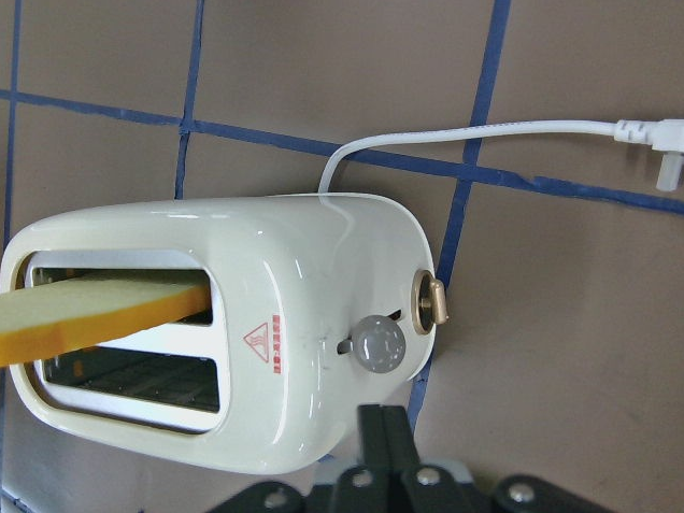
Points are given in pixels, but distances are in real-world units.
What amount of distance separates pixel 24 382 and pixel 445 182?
284mm

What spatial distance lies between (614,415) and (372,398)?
162 mm

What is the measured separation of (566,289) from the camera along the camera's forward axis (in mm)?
305

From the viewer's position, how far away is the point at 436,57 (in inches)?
12.81

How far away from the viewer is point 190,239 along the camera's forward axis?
22.3cm

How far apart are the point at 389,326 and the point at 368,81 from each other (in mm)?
207

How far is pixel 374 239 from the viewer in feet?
0.868

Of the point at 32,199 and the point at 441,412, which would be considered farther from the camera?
the point at 32,199

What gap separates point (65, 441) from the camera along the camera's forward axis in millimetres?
546

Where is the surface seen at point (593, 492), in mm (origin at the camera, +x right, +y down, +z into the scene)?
(157, 147, 310)

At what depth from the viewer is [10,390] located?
1.916 ft

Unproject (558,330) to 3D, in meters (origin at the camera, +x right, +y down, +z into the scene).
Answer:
(0.134, 0.046, 0.310)

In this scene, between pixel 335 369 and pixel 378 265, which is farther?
pixel 378 265

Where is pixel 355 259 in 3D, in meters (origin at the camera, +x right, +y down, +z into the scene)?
(0.006, 0.002, 0.236)

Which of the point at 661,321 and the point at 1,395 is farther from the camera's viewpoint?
the point at 1,395

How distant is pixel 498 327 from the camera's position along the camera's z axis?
1.068 ft

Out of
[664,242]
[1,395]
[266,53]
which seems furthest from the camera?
[1,395]

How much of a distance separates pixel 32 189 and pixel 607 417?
559 millimetres

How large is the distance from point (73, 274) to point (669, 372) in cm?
34.4

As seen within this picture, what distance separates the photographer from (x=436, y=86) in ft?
1.074

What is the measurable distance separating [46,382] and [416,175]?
10.27 inches

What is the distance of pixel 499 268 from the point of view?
321 millimetres

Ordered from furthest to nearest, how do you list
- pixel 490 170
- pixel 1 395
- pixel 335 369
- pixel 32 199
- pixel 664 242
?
pixel 1 395, pixel 32 199, pixel 490 170, pixel 664 242, pixel 335 369
